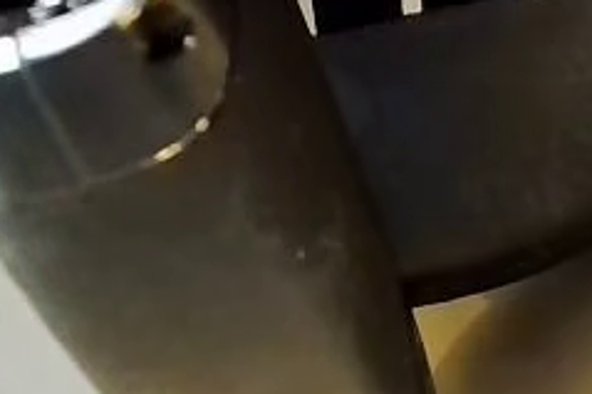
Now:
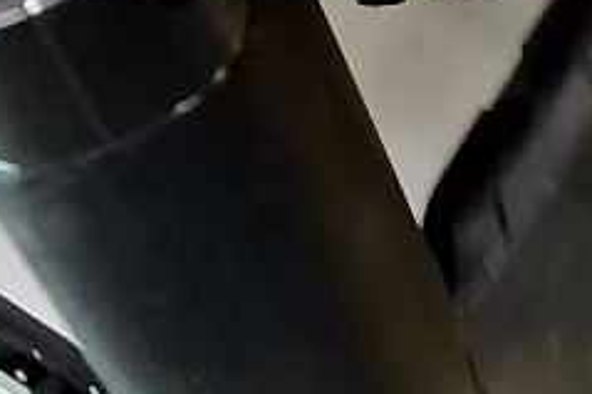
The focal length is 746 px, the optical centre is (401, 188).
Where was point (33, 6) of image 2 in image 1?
moved
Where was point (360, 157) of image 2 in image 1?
on the gripper
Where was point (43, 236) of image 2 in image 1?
on the gripper
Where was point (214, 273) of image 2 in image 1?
on the gripper
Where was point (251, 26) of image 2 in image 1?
on the gripper
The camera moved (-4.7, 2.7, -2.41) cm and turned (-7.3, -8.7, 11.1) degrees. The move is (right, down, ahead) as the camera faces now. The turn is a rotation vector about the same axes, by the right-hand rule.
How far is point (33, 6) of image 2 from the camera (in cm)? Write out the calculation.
In image 1: it moved, so can't triangulate
Estimated depth ≈ 5.1 cm
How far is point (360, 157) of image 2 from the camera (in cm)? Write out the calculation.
In image 1: it moves with the camera, so can't triangulate
Estimated depth ≈ 6.8 cm
